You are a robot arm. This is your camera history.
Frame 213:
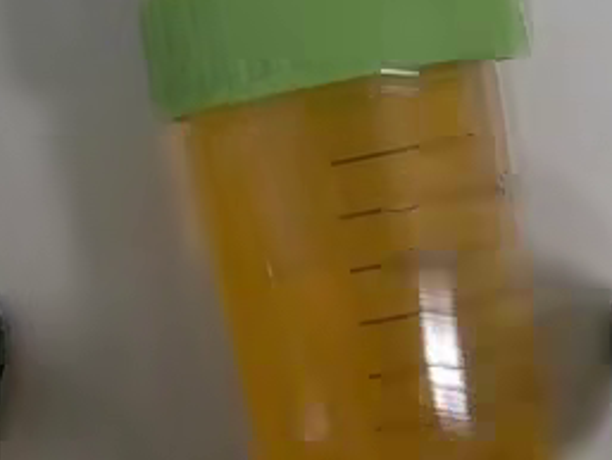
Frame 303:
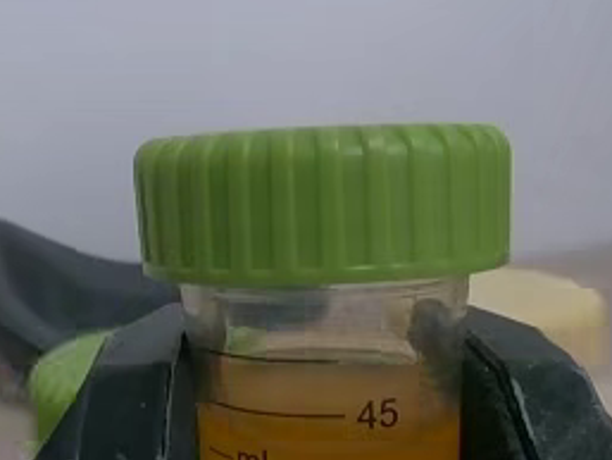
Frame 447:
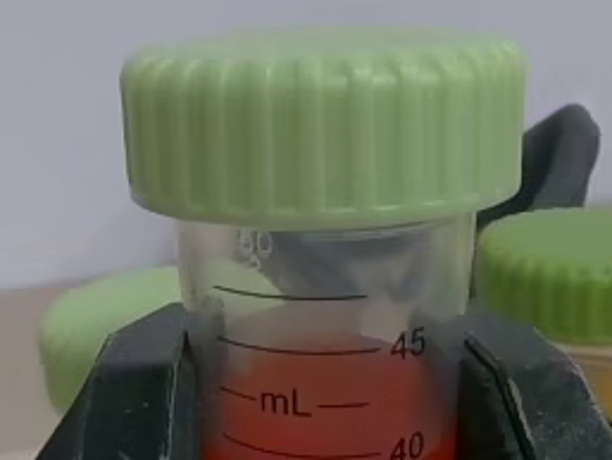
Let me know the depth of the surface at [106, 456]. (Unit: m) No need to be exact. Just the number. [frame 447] 0.07
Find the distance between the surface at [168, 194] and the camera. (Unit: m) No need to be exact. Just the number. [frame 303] 0.08
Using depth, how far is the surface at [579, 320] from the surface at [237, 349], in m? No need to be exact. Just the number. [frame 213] 0.04
